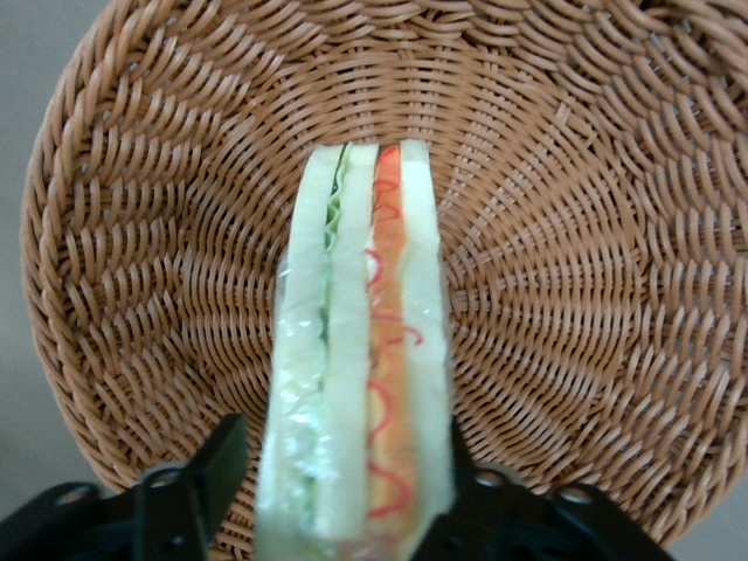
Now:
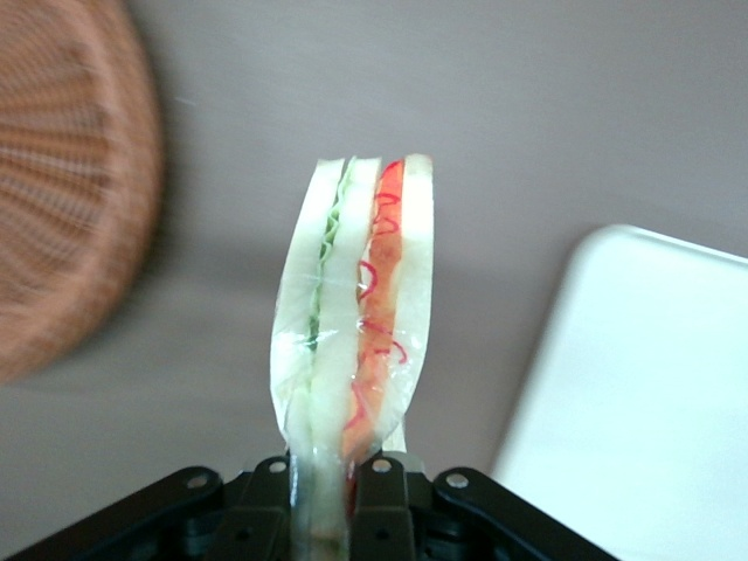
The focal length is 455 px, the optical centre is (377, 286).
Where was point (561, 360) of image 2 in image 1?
out of view
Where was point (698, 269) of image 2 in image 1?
out of view
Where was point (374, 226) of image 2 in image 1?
moved
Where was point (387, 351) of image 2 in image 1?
moved
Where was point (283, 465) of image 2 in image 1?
on the gripper
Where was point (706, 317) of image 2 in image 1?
out of view
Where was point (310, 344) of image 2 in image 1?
moved
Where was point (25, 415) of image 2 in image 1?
out of view
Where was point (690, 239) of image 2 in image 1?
out of view
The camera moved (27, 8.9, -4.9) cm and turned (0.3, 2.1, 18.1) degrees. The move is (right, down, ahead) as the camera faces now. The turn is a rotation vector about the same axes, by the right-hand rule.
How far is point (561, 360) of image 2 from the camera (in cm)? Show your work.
In image 1: out of view, so can't triangulate
Depth ≈ 32.2 cm
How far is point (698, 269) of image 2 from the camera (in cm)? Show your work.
In image 1: out of view, so can't triangulate
Depth ≈ 31.1 cm
